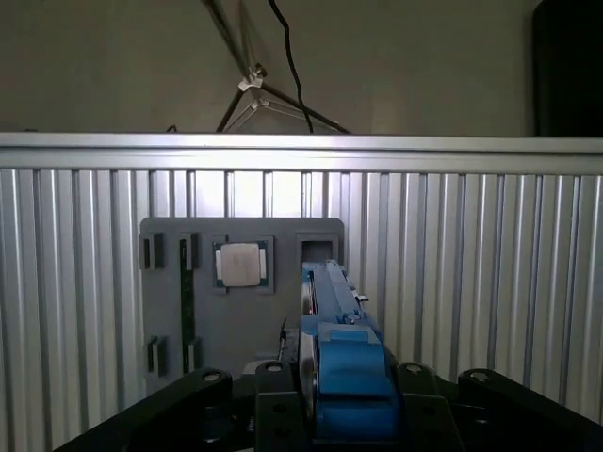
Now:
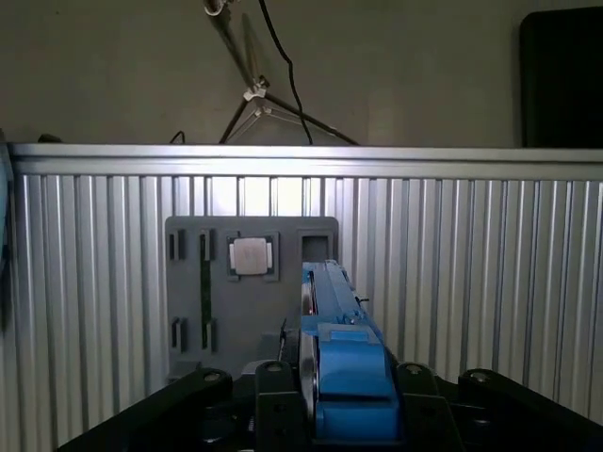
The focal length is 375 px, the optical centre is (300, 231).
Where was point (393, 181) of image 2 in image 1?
[408, 176]
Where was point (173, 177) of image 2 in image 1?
[150, 171]
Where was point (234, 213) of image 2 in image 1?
[221, 214]
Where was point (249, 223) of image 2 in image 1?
[239, 226]
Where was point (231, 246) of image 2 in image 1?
[217, 253]
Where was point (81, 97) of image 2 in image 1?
[68, 89]
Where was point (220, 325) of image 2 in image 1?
[206, 344]
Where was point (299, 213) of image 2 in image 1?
[298, 214]
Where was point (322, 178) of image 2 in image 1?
[325, 173]
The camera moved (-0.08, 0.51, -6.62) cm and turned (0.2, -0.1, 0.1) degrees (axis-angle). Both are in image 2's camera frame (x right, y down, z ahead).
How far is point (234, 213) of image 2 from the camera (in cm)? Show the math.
Same point in image 1: (221, 214)
Lens distortion: small
Without the rotation = (221, 214) rotated by (-0.2, 0.1, -0.1) degrees = (222, 215)
Shift in x = 222 − 234 = -12 px
Pixels from centre = 222 − 300 = -78 px
Depth = (focal length × move right − pixels from centre × move ahead) ÷ shift = (375 × (-0.08) − (-78) × (-6.62)) ÷ (-12) = (-30 − 516.36) ÷ (-12) = -546.36 ÷ (-12) = 45.5 cm
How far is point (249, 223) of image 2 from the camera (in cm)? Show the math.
Same point in image 1: (239, 226)
Lens distortion: small
Without the rotation = (239, 226) rotated by (-0.2, 0.1, -0.1) degrees = (240, 227)
Shift in x = 240 − 249 = -9 px, too small to triangulate
Depth by eye ≈ 44.0 cm
